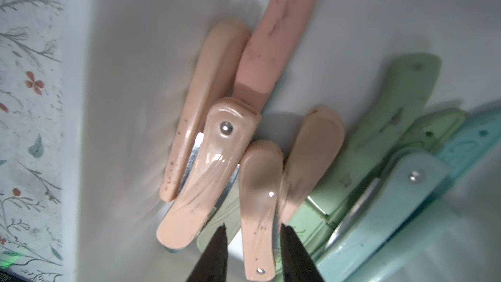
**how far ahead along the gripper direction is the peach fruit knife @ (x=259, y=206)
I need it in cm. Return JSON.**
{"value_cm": 0.9}

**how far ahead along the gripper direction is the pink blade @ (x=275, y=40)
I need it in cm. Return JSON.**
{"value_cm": 1.9}

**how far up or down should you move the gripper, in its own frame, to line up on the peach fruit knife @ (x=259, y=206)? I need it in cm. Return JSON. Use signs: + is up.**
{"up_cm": 1.1}

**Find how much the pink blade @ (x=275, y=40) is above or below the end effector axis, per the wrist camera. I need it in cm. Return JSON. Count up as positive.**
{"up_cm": 8.5}

